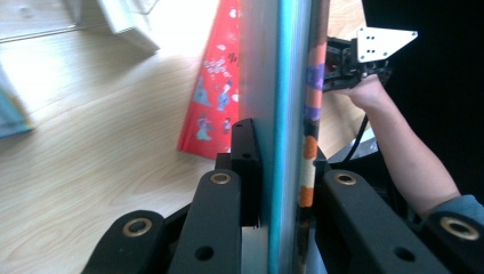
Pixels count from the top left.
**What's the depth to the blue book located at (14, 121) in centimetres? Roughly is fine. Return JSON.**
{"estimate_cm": 23}

